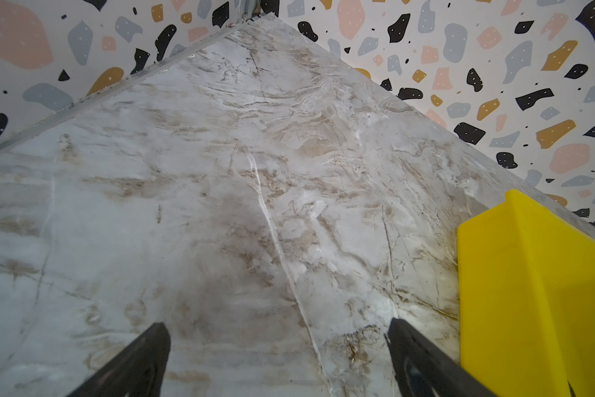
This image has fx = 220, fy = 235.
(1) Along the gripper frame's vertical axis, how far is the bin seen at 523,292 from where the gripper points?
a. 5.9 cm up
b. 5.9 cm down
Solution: b
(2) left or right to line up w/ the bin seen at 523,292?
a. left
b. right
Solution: b
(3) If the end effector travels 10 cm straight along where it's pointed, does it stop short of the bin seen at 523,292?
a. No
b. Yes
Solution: a
